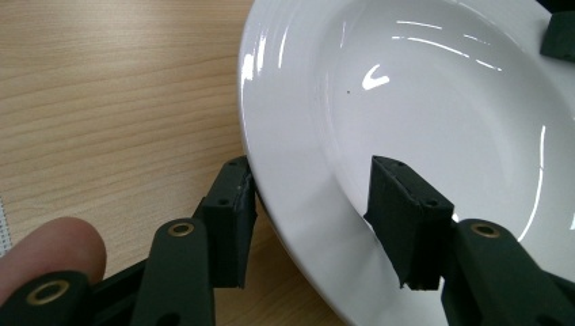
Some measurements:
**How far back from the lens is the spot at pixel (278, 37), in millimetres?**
It's about 106mm away.

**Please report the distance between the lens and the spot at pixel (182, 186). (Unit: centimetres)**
I'd say 13.5cm.

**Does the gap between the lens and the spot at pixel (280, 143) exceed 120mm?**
No

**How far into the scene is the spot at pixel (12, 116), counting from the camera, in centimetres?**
About 12.2cm.

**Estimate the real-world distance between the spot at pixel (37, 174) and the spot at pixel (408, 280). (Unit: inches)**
About 5.4in, straight-line.

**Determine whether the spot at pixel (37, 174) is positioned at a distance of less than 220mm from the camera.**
Yes

